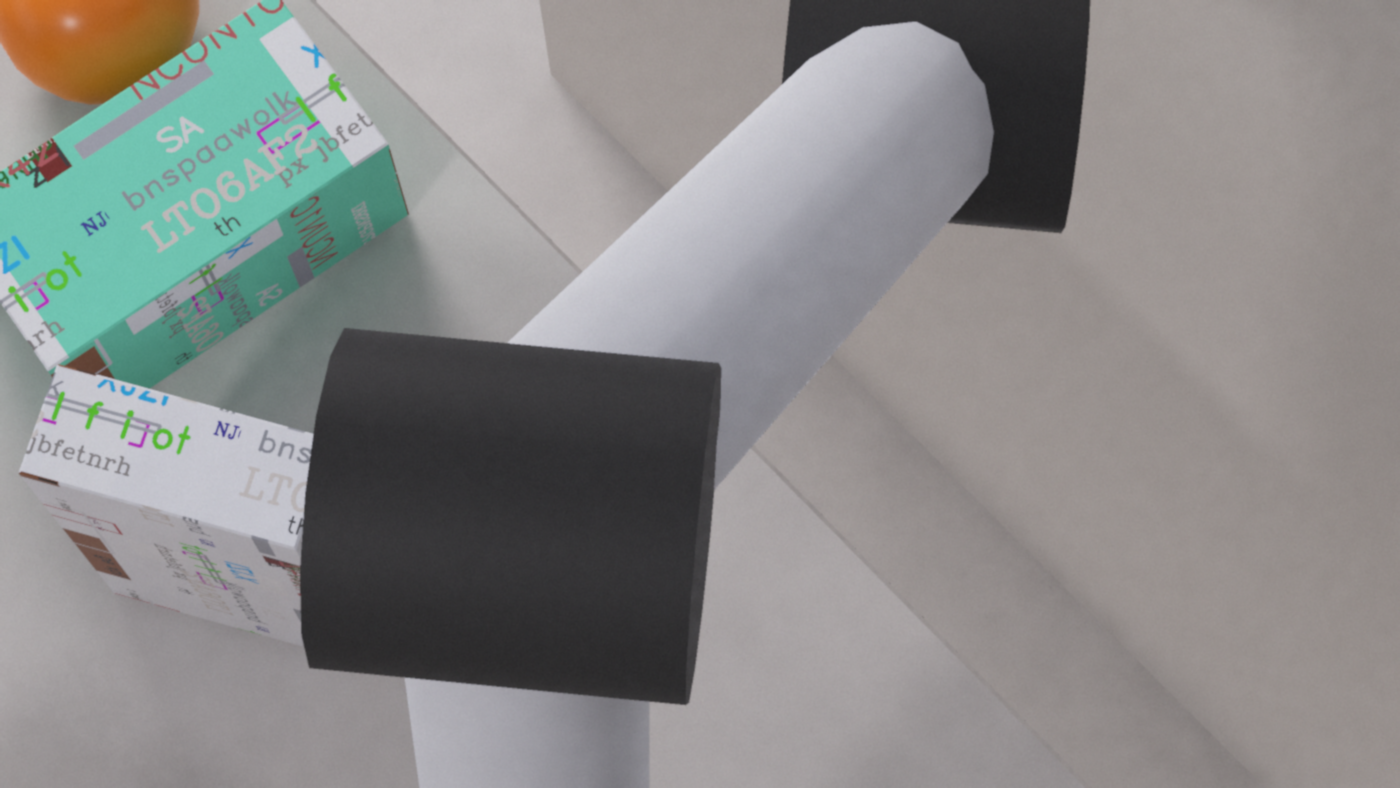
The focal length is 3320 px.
Of the box at (176, 499) and the surface at (1053, 142), nearest the camera position is the surface at (1053, 142).
Out of the surface at (718, 128) and the surface at (430, 656), the one further from the camera is the surface at (718, 128).
Measured from the camera, the surface at (53, 213) is 1157 mm away.
Along the camera's viewing axis, the surface at (891, 395) is 1940 mm out.
The camera is separated from the surface at (849, 654) by 1182 mm.
A straight line from the surface at (430, 656) to the surface at (891, 395) would be 1260 mm long.
distance from the box at (176, 499) to the surface at (849, 654) is roughly 270 mm
The distance from the camera to the surface at (19, 296) is 1148 mm.
